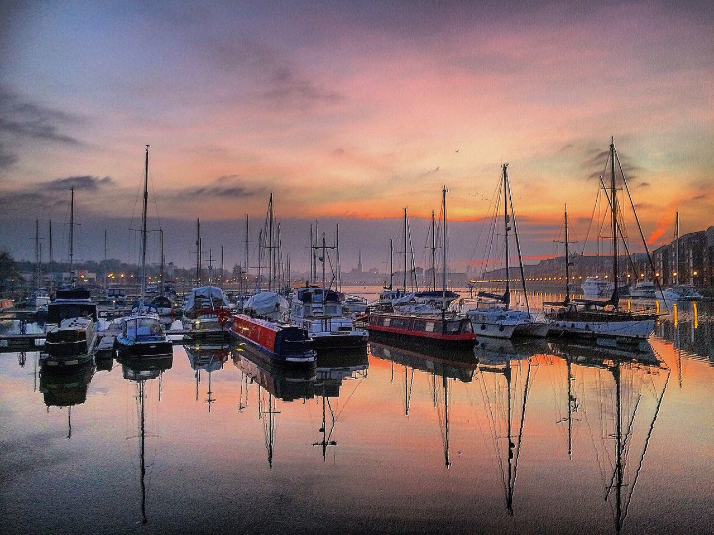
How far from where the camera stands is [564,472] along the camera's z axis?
1510 cm

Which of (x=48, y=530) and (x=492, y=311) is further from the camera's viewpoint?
(x=492, y=311)

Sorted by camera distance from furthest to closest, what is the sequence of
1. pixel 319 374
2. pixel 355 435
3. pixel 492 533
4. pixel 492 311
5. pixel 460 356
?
1. pixel 492 311
2. pixel 460 356
3. pixel 319 374
4. pixel 355 435
5. pixel 492 533

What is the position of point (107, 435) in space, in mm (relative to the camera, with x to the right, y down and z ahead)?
(-8878, 6006, 19052)

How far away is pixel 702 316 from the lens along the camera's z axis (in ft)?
235

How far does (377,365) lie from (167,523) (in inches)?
1015

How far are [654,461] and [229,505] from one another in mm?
12459

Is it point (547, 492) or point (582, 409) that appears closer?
point (547, 492)

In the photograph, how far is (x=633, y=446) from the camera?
1770cm

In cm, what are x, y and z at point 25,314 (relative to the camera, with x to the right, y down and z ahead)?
(-3904, 561, 6305)

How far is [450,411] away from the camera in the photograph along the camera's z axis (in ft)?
74.6

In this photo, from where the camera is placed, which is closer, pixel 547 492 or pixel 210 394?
pixel 547 492

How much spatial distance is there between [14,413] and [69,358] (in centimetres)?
976

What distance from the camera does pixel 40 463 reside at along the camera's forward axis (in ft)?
52.3

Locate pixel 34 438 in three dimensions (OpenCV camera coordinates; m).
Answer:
(-11.18, 5.95, 18.55)

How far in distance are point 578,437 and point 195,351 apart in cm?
3252

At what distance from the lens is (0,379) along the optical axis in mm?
30291

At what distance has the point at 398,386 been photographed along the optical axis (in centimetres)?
2864

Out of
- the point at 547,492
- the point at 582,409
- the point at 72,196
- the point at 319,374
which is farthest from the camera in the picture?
the point at 72,196

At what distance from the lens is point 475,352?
135ft

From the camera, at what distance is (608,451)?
17075 mm

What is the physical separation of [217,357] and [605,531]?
3302 centimetres

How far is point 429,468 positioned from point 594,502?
4.40 metres
